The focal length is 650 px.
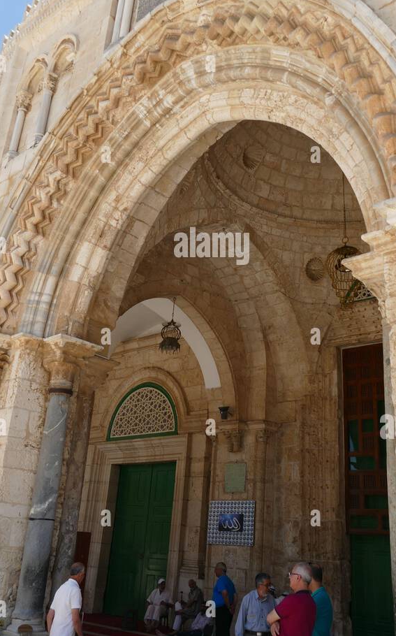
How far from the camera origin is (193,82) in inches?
235

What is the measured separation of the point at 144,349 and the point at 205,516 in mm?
3009

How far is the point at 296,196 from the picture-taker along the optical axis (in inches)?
353

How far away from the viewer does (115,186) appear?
659cm

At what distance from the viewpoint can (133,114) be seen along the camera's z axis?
6394 millimetres

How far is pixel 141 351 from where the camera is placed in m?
10.9

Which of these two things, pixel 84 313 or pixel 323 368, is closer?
pixel 84 313

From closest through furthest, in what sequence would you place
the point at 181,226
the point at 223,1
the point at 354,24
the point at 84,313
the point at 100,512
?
the point at 354,24 → the point at 223,1 → the point at 84,313 → the point at 181,226 → the point at 100,512

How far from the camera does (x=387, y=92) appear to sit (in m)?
4.05

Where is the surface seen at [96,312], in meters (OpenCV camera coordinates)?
(-1.05, -0.07, 6.71)

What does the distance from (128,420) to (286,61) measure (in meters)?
7.13

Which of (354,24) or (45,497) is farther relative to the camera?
(45,497)

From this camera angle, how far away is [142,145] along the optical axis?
6465mm

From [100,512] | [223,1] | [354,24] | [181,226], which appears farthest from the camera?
[100,512]

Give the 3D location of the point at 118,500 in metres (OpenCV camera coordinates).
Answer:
(-1.30, 2.98, 10.81)

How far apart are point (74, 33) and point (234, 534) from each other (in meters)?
6.55

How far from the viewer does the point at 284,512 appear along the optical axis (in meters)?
8.28

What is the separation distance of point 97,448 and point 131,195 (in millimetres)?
5787

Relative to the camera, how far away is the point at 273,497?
843 centimetres

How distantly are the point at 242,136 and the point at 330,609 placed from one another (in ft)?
20.1

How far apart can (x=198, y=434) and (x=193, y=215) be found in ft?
10.8

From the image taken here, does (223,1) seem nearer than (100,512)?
Yes

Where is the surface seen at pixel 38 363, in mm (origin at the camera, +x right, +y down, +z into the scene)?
(-1574, 446, 6457)
